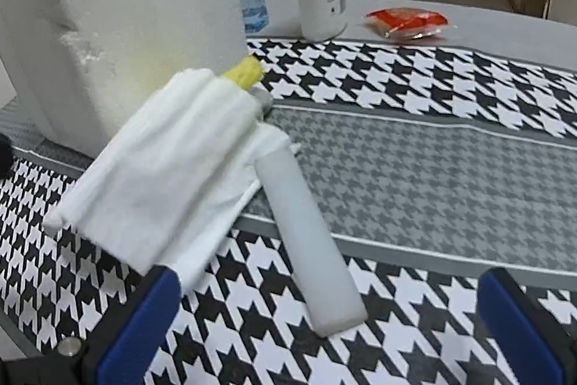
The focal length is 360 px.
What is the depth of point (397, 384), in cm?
11.9
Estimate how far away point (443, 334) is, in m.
0.133
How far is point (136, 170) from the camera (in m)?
0.153
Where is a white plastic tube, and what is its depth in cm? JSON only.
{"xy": [322, 275], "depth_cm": 15.0}
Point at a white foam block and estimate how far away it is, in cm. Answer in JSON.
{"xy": [94, 24], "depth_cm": 16.8}
